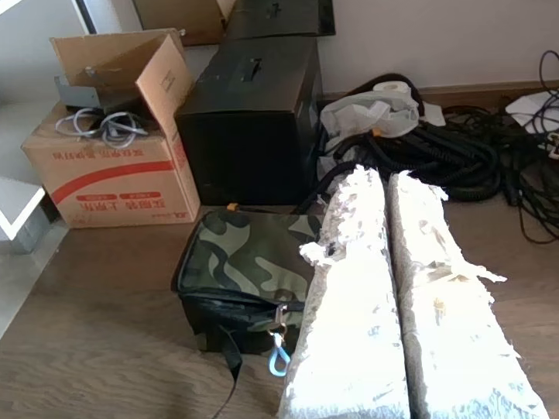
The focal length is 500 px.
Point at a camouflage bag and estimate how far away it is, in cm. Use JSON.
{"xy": [244, 273], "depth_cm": 80.1}
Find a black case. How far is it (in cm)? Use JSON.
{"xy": [248, 115], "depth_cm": 102.3}
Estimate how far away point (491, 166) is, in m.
1.18
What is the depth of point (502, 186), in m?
1.17
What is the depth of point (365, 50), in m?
1.36
